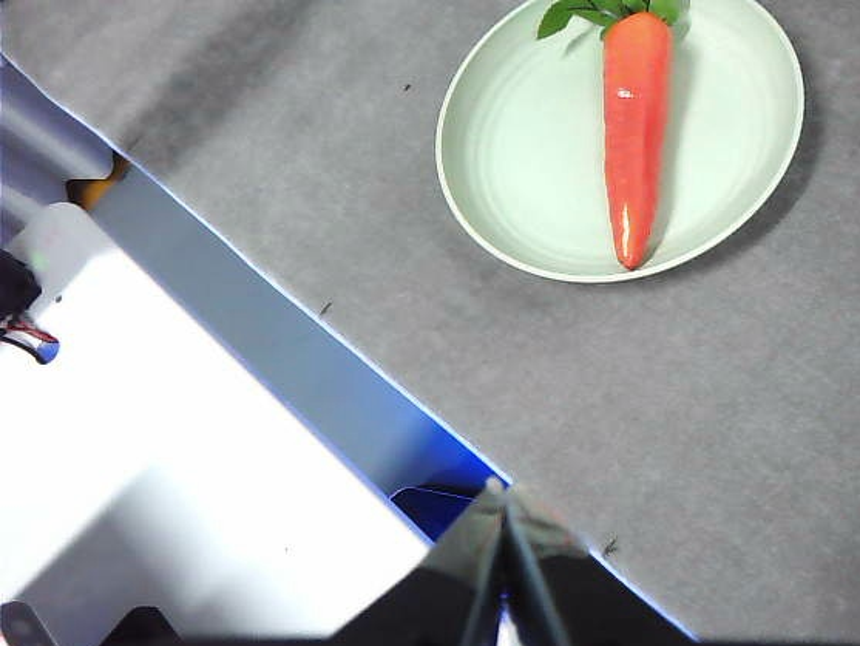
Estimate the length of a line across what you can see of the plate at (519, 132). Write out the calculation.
Physical size ~ 19.5 cm
Edge pixels: (436, 141), (797, 141)
Size in the image = 797 - 436 = 361 px
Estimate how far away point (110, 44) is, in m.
0.544
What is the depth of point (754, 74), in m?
0.380
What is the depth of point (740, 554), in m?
0.320
